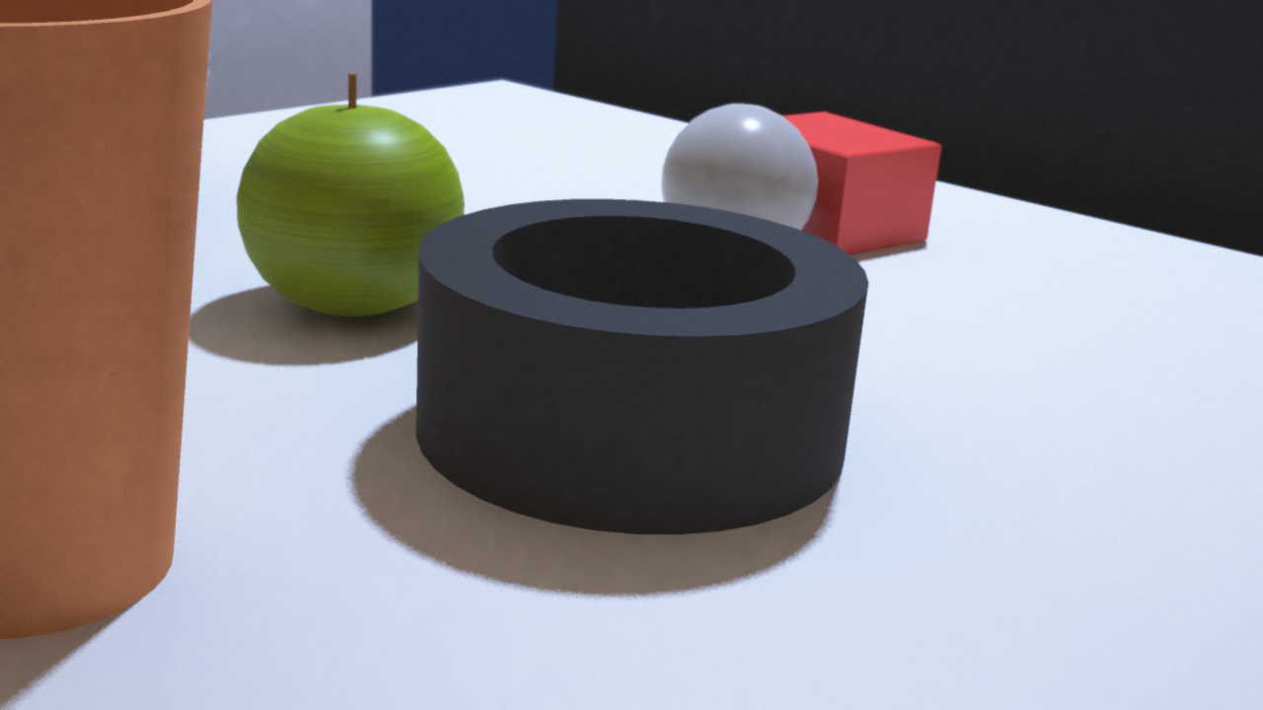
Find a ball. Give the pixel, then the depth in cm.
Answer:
(742,166), 48.7 cm

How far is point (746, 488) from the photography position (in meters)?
0.323

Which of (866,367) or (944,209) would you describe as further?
(944,209)

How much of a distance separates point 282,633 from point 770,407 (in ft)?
0.380

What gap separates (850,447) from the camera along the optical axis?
14.68 inches

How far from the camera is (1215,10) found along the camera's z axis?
0.622 metres

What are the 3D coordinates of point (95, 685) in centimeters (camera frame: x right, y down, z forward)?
(-9.6, 5.9, 25.3)

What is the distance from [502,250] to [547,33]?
2.588 m

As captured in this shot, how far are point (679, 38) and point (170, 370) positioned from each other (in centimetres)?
58.3

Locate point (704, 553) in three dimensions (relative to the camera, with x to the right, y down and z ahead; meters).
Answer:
(0.016, 0.044, 0.314)

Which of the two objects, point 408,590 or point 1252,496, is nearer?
point 408,590

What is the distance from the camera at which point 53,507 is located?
0.256m

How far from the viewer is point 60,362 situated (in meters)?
0.245

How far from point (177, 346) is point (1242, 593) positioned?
0.763 feet

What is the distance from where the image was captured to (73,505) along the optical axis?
0.847ft

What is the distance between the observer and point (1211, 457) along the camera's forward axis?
1.258 feet

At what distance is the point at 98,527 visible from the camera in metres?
0.264

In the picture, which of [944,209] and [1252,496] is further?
[944,209]
